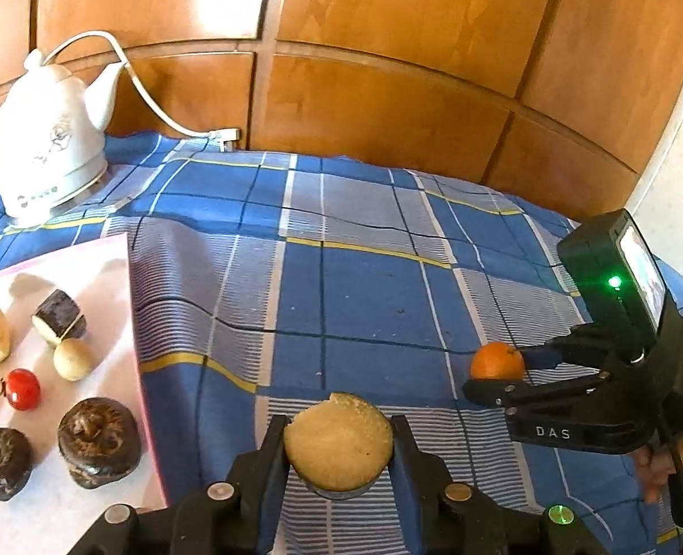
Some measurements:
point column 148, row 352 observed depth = 18.0 cm
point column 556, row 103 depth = 45.2 cm
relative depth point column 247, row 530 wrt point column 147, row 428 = -7.4 cm
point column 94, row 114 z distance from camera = 28.5 cm
